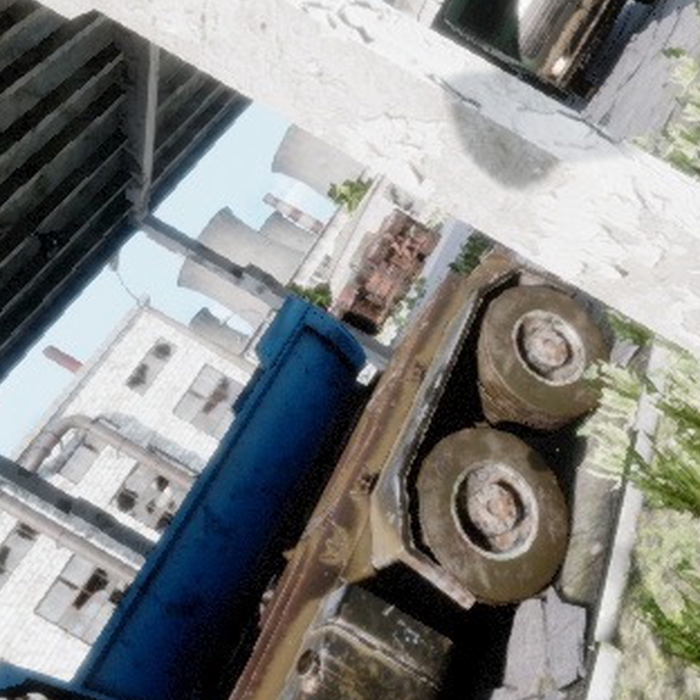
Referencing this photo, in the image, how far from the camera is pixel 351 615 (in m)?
4.92

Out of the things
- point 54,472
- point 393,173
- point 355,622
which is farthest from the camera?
point 54,472

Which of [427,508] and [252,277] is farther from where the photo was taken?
[252,277]

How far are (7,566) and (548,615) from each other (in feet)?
142

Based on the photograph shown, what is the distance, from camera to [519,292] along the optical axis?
6.59 m

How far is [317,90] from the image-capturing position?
2.93 m

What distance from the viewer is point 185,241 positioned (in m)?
17.0

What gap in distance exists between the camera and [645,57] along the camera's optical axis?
469 inches

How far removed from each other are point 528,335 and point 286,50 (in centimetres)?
442

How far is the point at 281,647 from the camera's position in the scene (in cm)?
559

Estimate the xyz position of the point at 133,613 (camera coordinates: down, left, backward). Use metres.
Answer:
(3.04, 2.57, -9.42)

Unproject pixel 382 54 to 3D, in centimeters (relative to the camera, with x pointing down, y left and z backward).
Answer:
(-116, -13, -264)

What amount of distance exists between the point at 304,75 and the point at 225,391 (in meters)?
37.2

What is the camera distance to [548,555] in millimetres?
5677

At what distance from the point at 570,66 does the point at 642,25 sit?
194 centimetres

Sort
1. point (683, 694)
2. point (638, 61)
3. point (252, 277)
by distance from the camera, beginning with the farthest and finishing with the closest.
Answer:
point (252, 277)
point (638, 61)
point (683, 694)

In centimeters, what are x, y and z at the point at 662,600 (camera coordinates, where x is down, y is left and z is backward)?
(137, -179, -430)

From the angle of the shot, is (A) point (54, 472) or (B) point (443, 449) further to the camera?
(A) point (54, 472)

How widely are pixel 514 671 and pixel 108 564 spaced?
27.0m

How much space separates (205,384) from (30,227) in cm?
2725

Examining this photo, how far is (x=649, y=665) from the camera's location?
13.7 feet

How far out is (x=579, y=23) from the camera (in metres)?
12.7
